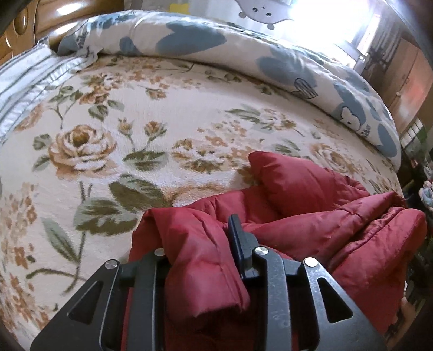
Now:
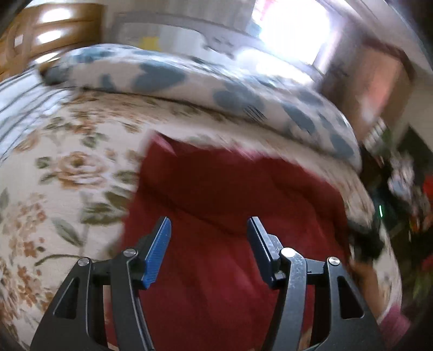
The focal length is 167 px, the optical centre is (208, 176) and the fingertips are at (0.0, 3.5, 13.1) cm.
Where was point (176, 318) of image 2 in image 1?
out of view
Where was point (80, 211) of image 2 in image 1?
[76, 212]
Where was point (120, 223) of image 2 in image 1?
[127, 233]
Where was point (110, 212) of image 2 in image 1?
[115, 215]
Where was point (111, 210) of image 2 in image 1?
[117, 212]
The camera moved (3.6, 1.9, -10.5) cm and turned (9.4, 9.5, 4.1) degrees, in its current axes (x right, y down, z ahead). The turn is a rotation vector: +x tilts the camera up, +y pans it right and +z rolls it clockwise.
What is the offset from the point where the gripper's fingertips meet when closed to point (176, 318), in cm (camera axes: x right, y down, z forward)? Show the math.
Match in image 1: out of view, so can't triangulate
Estimated depth: about 13.4 cm
Right of the camera: about -3.5 cm
Down from the camera: about 15.8 cm
Offset = (right, down, depth) - fingertips = (-3.5, 15.8, 13.4) - (0.0, 3.5, 13.1) = (-3.5, 12.3, 0.3) cm
Between the fingers? no
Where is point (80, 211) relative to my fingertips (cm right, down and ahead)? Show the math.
Match in image 1: (76, 212)
Lens distortion: noticeable, but triangulation still works here
With the camera's turn undone = (76, 212) rotated by (-9.4, -9.5, -4.1) degrees = (18, 264)
Parallax in x = 18 - 80 = -62 px
Pixels from centre = 18 - 208 = -190 px
Depth = (focal length * move right - pixels from centre * move ahead) / parallax = (167 * 3.6 - (-190) * (-10.5)) / (-62) = (601.2 - 1995) / (-62) = -1393.8 / (-62) = 22.5 cm
Right of the camera: about -22.3 cm
Down from the camera: about 6.2 cm
Offset = (right, down, depth) - fingertips = (-22.3, 6.2, 22.5) - (0.0, 3.5, 13.1) = (-22.3, 2.7, 9.4) cm
Between the fingers? no
